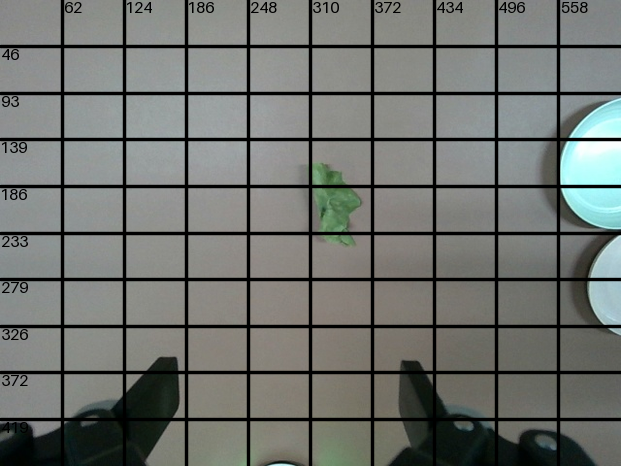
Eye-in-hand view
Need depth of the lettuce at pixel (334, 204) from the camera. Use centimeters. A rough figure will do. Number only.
60

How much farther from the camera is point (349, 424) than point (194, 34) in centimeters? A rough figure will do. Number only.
12

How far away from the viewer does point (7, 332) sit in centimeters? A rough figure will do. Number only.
67

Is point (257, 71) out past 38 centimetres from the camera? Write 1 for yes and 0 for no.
1

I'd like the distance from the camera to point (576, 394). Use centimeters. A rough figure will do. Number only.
67

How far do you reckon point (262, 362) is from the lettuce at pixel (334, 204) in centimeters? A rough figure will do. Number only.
31

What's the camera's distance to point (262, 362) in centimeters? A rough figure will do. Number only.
67

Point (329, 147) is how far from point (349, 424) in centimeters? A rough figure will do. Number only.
50

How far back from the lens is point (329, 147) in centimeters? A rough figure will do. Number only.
60

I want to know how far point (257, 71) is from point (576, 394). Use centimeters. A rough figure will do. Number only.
78

